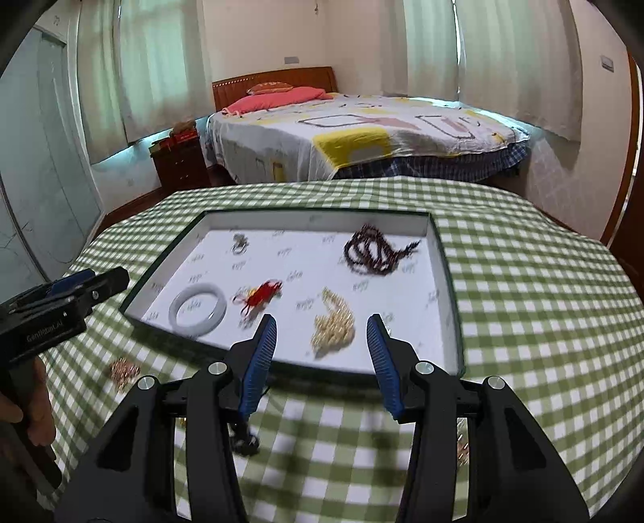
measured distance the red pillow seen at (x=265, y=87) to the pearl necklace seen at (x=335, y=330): 232.1 cm
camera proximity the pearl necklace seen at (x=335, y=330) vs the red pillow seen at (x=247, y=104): the pearl necklace
